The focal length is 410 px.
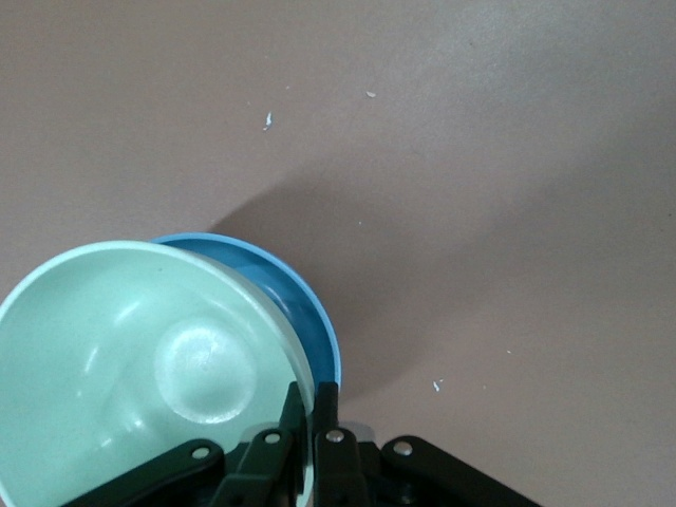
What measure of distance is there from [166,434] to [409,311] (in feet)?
0.48

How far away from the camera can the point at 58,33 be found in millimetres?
230

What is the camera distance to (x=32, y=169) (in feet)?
0.81

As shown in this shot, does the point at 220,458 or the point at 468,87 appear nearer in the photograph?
the point at 220,458

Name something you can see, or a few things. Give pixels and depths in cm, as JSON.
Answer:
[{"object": "blue bowl", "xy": [301, 306], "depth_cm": 22.9}, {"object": "green bowl", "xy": [138, 364], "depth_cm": 19.9}]

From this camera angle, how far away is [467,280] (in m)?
0.24

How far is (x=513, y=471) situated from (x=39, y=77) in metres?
0.38

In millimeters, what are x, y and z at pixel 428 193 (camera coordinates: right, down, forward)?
(50, -35, 233)

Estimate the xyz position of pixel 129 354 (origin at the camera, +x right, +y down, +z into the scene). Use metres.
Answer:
(-0.102, 0.048, 0.196)

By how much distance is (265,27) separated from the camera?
22.2 centimetres

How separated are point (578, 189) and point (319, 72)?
15.8cm

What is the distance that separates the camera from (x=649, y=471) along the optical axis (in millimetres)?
253

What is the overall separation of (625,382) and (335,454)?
223 millimetres

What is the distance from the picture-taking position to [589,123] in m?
0.22

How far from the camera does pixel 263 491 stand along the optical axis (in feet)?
0.29

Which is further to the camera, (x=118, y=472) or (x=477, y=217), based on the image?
(x=477, y=217)

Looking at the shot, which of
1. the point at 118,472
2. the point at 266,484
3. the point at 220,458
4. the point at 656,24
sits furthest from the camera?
the point at 656,24

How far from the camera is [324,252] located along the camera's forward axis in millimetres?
242
